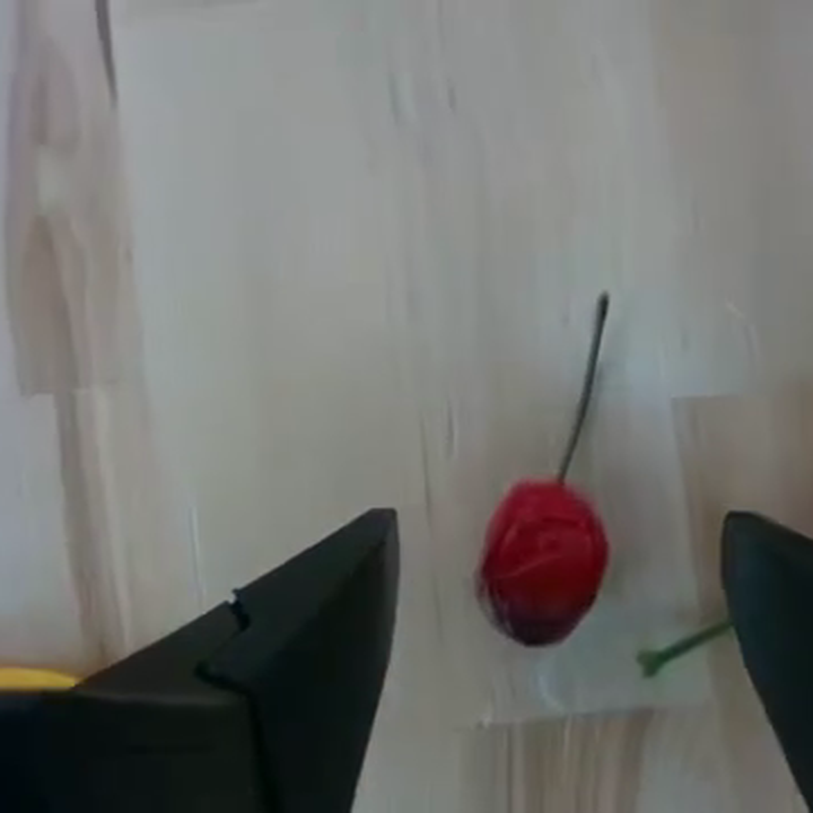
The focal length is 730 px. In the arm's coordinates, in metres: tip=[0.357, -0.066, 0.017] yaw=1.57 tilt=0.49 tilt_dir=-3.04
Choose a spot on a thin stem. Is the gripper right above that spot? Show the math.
Thin stem: at (604, 303)
Spot straight below the gripper: (563, 541)
Error right in the picture ~ 0.007 m
Error up in the picture ~ 0.038 m
Picture right, in the arm's axes = (cos(yaw), sin(yaw)) = (cos(1.57), sin(1.57)) = (0.001, 1.000)
Picture up, in the arm's axes = (-sin(yaw), cos(yaw)) = (-1.000, 0.001)
Move = error right * picture right + error up * picture up = 0.007 * (0.001, 1.000) + 0.038 * (-1.000, 0.001) = (-0.038, 0.007) m
Goal = tip + move = (0.357, -0.066) + (-0.038, 0.007) = (0.319, -0.059) m
Distance to move = sqrt((-0.038)**2 + 0.007**2) = 0.039 m
Lined up (within 0.02 m)? 0.039 >= 0.02, so no
